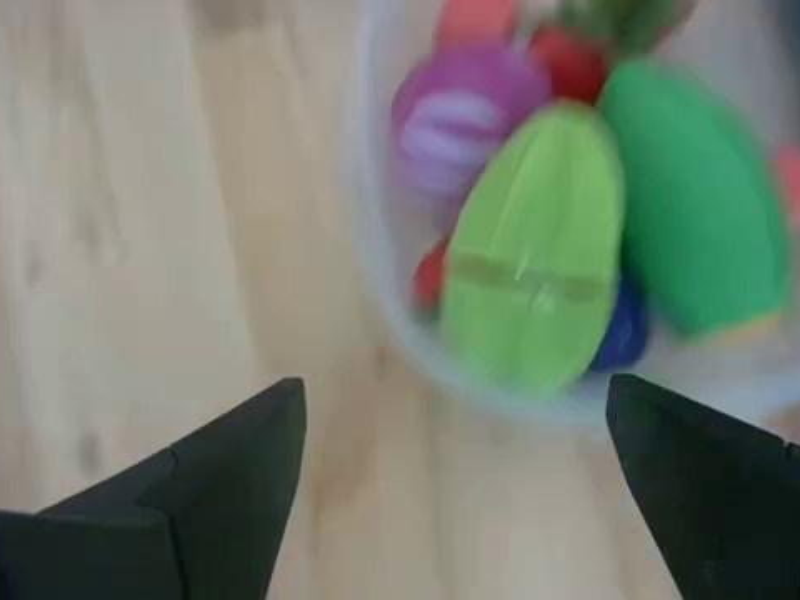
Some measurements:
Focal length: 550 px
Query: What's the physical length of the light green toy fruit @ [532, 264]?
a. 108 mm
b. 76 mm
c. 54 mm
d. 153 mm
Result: b
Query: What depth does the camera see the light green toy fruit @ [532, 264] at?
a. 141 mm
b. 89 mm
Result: a
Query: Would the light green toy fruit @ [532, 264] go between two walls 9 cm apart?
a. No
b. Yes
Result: b
